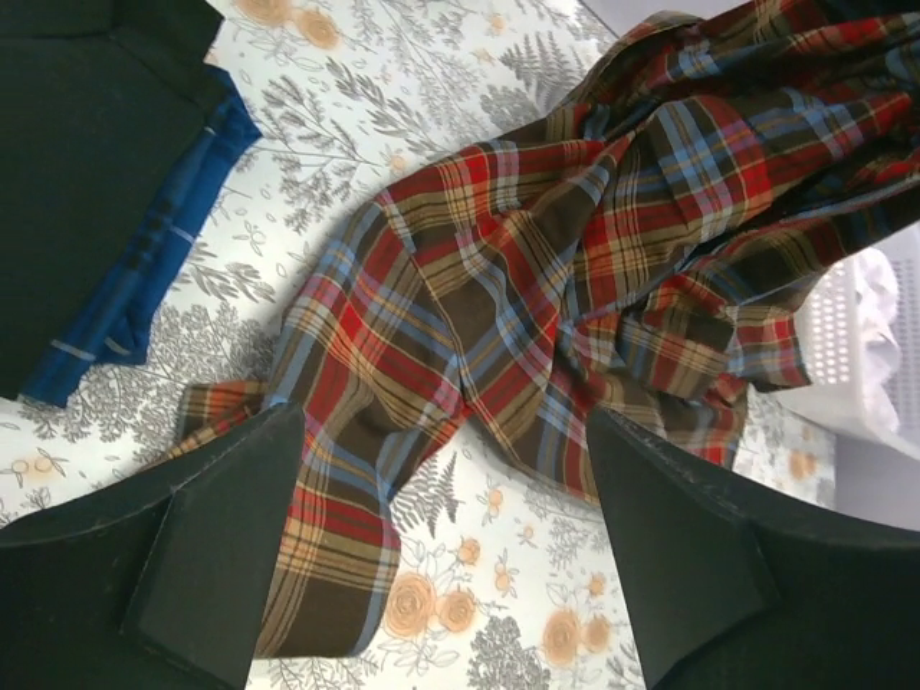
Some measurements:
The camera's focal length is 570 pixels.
hey, quick one: which side does the black shirt at (86, 144) need to scoot toward to be centred horizontally in the picture?
Right
If the gripper moves 20 centimetres straight forward, do its fingertips undershoot the position level with the blue garment at (158, 273)? Reply YES or NO.
NO
What 3D move in camera directions (left/right, up/down, forward/back) takes the blue garment at (158, 273) to the position of the black shirt at (86, 144)? Measure in cm.
Left 1.6 centimetres; up 5.2 centimetres; back 3.1 centimetres
